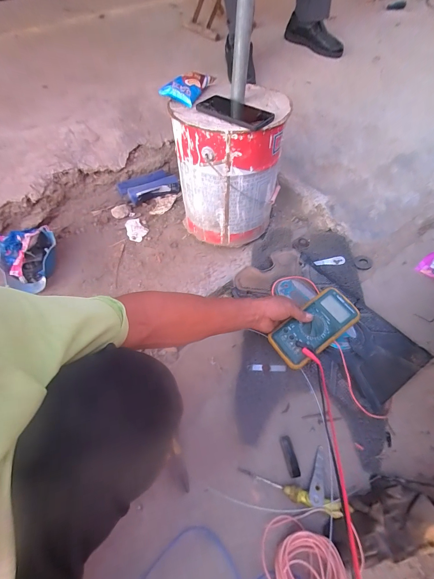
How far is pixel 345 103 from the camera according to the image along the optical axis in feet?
3.491

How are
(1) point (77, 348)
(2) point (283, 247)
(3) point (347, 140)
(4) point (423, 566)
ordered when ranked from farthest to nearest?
(3) point (347, 140) → (2) point (283, 247) → (4) point (423, 566) → (1) point (77, 348)

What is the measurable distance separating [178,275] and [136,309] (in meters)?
0.444

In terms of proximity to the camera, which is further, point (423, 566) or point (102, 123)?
point (102, 123)

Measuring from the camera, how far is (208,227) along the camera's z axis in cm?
79.7

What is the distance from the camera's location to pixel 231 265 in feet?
2.725

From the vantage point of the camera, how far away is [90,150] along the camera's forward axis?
0.992m

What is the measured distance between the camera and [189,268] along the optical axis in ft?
2.714

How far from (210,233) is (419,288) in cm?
59.4

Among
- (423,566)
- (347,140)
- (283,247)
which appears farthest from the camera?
(347,140)

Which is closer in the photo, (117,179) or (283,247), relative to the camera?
(283,247)

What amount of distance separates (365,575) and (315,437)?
0.198 meters

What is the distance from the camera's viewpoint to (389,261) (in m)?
0.788

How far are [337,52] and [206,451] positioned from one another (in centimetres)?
167.4

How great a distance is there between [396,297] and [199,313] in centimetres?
57.5

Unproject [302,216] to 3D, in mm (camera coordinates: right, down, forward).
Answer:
(286, -244, 898)

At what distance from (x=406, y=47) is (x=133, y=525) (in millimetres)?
2070

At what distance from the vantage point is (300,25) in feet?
3.933

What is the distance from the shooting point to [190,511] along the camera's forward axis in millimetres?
499

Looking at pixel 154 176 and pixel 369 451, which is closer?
pixel 369 451

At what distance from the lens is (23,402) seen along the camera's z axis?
213 millimetres

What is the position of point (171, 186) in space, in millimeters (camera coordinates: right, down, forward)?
(-170, -385, 1007)

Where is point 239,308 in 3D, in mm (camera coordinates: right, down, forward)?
(43, 35, 517)
